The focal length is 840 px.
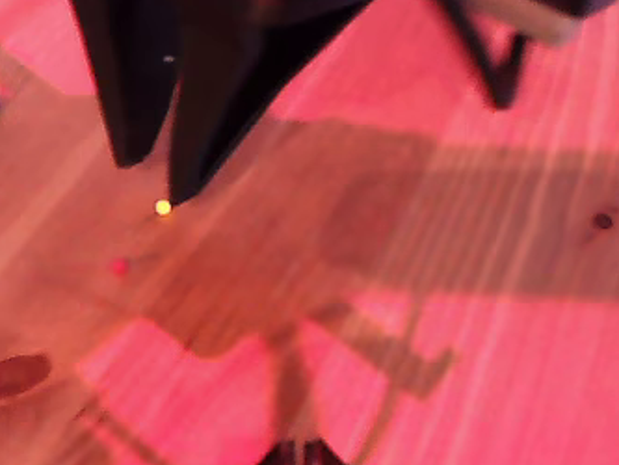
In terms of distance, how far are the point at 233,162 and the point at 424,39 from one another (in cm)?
8.8

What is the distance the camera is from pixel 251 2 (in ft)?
0.494

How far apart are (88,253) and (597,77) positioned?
177 millimetres

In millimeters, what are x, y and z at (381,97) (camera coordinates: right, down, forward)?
(23, -43, 271)

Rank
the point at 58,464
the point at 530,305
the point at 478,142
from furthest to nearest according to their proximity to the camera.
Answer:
the point at 478,142 > the point at 530,305 > the point at 58,464

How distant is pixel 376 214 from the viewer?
23.9cm

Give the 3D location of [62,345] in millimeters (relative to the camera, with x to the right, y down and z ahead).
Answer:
(-61, 28, 202)

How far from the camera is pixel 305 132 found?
0.258 m

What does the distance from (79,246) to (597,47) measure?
189mm

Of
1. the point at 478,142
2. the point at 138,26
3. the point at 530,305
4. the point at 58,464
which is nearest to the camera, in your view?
the point at 58,464

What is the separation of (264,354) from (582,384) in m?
0.079

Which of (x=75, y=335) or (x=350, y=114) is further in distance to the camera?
(x=350, y=114)

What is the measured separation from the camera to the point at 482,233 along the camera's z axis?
0.239 m

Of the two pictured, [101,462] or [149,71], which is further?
[149,71]

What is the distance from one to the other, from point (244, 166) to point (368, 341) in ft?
0.221

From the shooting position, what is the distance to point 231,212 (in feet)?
0.770

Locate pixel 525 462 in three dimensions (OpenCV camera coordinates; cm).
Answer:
(5.0, 5.3, 19.5)

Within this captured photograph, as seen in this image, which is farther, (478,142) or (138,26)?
(478,142)

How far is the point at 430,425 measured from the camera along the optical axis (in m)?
0.199

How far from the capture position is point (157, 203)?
0.759 ft

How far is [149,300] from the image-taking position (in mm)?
213

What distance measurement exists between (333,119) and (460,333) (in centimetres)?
8.2

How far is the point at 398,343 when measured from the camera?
21.3 centimetres
